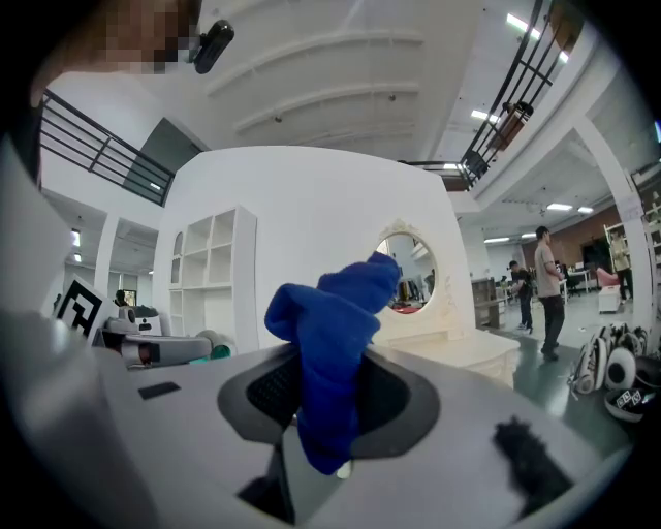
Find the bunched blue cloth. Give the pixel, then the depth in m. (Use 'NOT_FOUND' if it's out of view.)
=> 334,347, 0.07 metres
